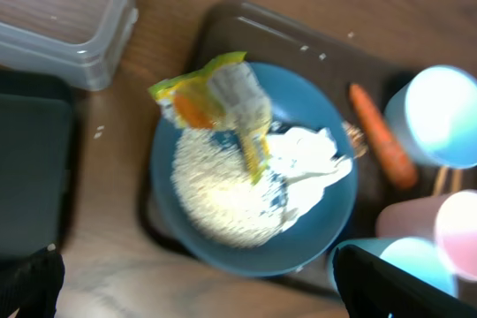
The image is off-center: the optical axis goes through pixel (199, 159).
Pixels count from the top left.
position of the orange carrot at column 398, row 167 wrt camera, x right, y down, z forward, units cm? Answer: (22.4, 0.9, 32.2)
